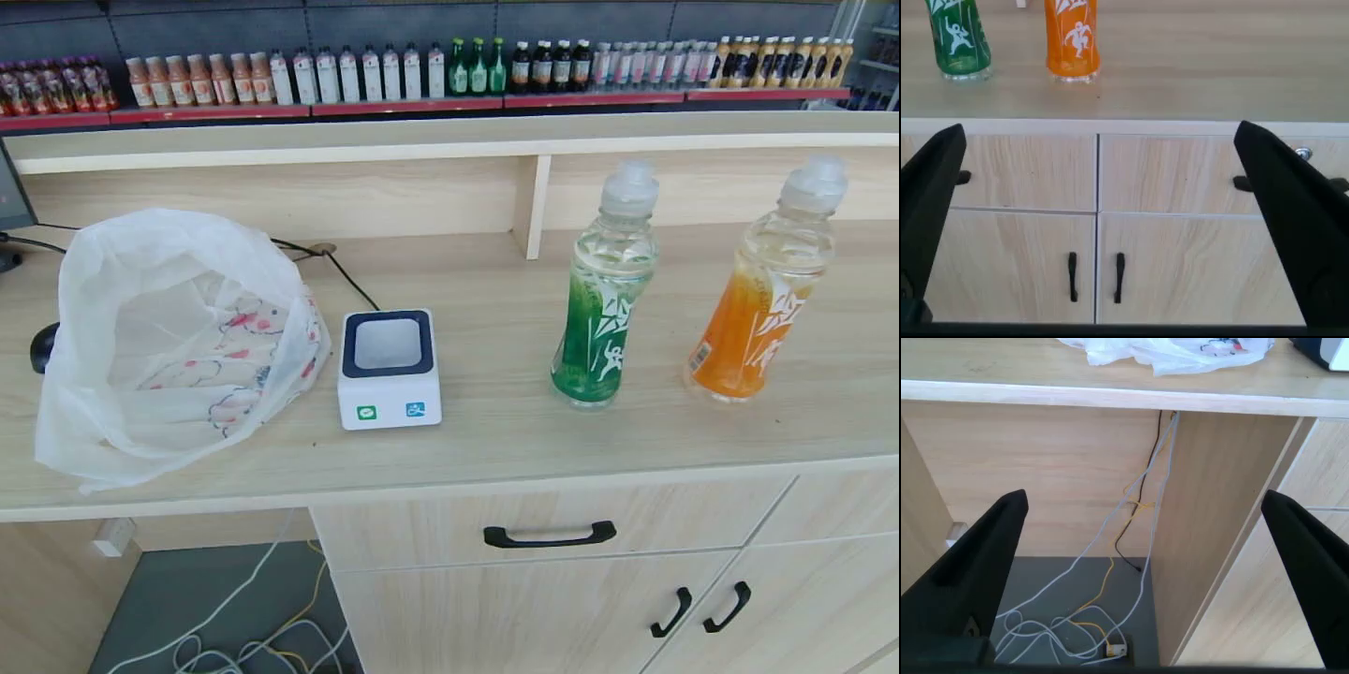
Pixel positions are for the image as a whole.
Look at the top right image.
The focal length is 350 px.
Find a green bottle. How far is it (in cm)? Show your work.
Position in the image: (956, 21)
Endpoints: (930, 21), (977, 10)
Apparent size = sqrt((977 - 930)**2 + (21 - 10)**2) = 48 px
Actual size ~ 5.6 cm
Distance = focal length * actual size / apparent size = 350 * 5.6 / 48 = 40.8 cm
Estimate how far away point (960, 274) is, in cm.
51.2
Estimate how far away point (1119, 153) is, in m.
0.39
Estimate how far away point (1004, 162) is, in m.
0.40
